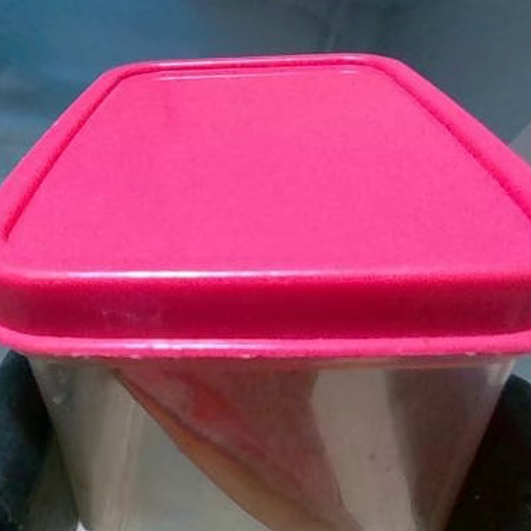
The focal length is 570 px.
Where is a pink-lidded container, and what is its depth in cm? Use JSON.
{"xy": [271, 274], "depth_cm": 5.3}
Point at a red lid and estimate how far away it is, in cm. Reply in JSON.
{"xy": [269, 206], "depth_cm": 6.5}
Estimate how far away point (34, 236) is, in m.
0.061
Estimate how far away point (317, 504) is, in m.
0.073
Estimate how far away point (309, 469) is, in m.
0.069
